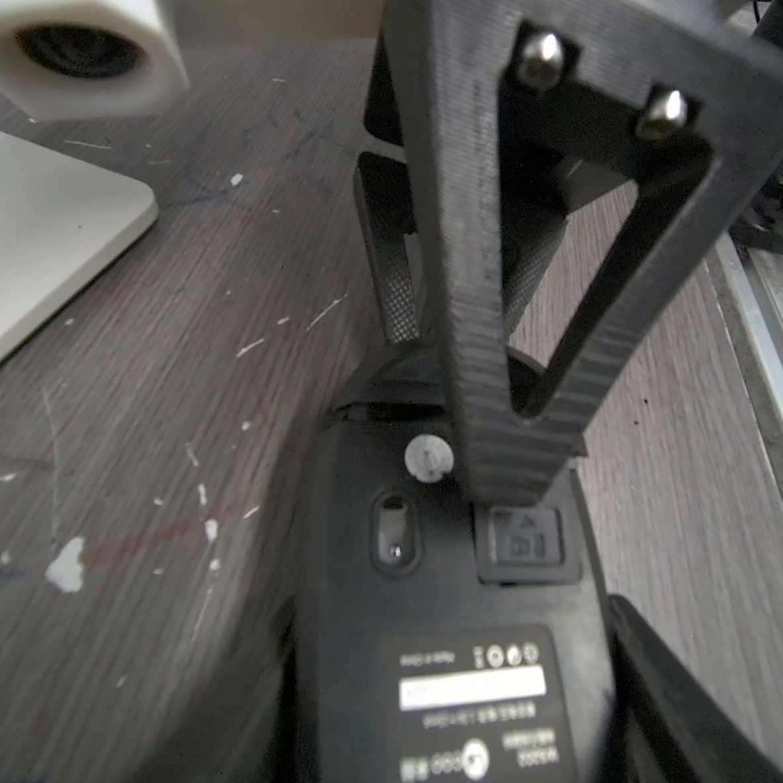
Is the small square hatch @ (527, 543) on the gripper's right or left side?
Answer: right
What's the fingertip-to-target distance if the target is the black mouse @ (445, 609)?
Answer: about 2.7 cm
